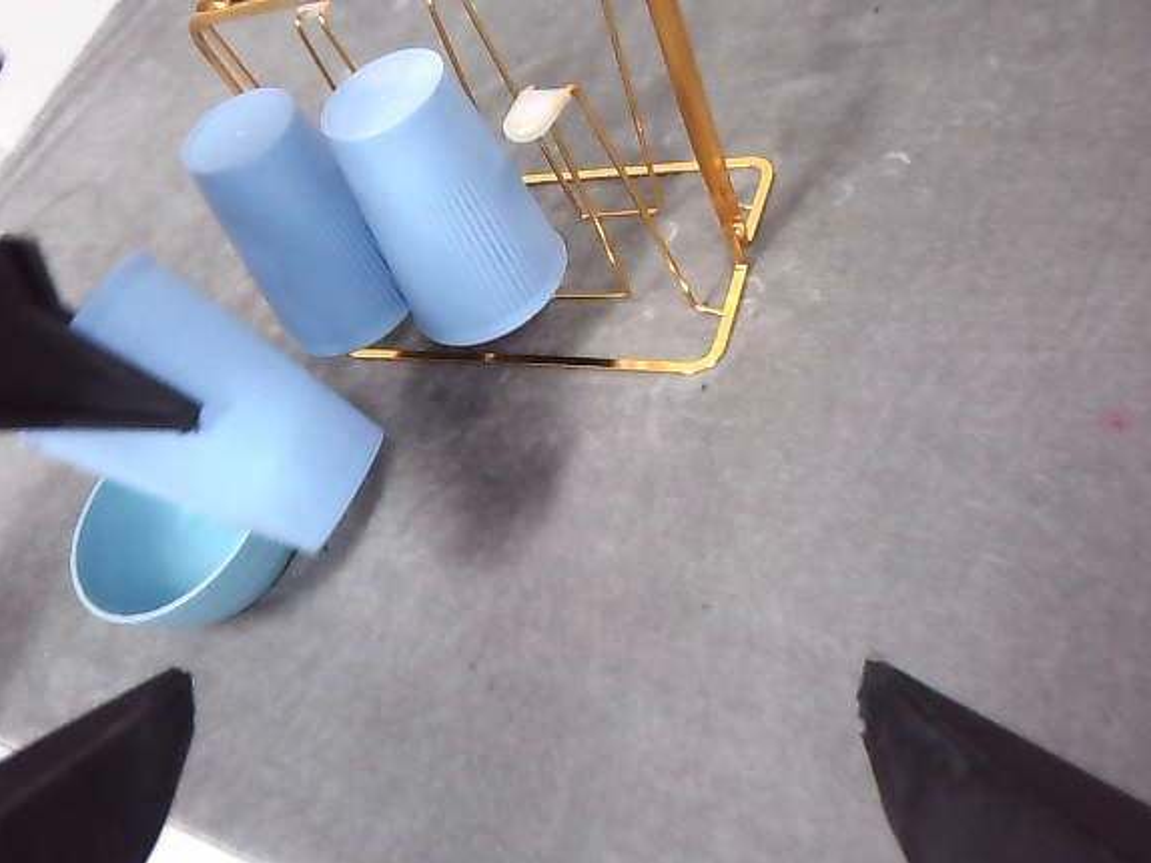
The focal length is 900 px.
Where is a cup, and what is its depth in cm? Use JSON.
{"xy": [476, 255], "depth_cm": 39.4}
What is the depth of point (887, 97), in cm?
44.5
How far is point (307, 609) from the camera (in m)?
0.449
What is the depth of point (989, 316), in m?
0.367
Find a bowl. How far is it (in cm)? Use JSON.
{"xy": [155, 562], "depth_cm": 47.7}
